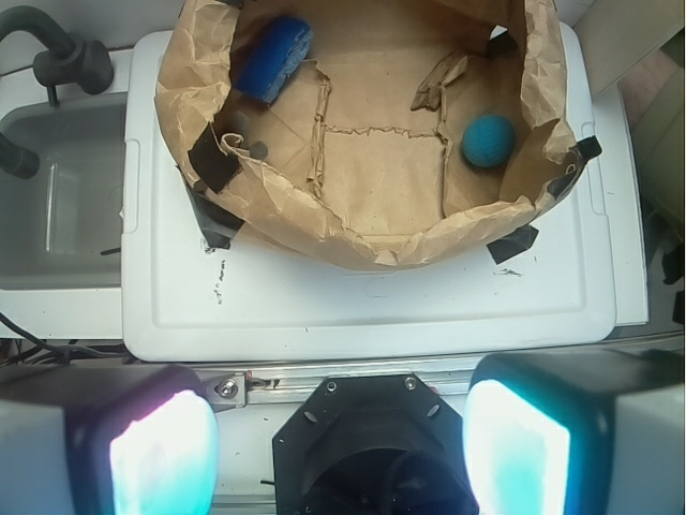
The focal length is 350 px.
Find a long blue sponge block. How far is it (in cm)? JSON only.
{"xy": [282, 50], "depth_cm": 28.4}
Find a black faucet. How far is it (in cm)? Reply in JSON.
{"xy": [72, 59], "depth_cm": 27.7}
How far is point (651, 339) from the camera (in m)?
0.291
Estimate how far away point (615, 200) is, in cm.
30.4
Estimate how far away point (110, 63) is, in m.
0.322
